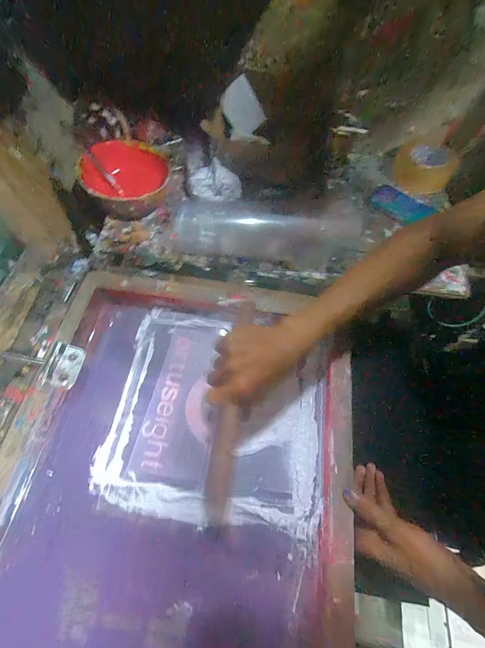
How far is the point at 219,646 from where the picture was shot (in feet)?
1.004

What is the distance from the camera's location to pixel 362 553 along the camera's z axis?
0.981ft

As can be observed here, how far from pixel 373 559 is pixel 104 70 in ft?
2.793

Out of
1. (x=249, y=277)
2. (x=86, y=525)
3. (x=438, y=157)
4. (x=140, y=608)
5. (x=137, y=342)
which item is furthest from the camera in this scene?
(x=438, y=157)

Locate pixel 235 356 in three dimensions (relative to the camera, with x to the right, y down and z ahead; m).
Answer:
(-0.008, 0.038, 0.314)

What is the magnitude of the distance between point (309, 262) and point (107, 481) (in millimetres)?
493

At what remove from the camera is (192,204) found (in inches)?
23.48

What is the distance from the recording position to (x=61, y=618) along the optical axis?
31.2 centimetres

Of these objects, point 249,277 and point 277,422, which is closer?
point 277,422

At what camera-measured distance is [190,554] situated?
34.0cm

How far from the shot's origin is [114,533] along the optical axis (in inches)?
13.69

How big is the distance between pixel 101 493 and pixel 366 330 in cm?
43.4

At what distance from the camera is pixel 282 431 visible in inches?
15.82

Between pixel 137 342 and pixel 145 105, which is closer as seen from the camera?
pixel 137 342

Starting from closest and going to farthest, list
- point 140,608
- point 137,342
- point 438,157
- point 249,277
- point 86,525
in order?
point 140,608 < point 86,525 < point 137,342 < point 249,277 < point 438,157

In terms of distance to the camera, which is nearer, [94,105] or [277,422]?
[277,422]

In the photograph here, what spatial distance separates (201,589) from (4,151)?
0.782 meters

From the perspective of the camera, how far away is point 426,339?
367mm

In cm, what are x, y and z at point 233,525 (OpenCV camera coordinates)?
(-1.2, 26.5, 35.1)

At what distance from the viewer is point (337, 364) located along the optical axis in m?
0.407

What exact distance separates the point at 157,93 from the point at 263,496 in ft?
2.375

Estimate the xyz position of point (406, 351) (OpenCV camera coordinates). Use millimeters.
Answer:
(231, 40, 381)

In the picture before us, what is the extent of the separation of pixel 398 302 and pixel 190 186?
477 millimetres
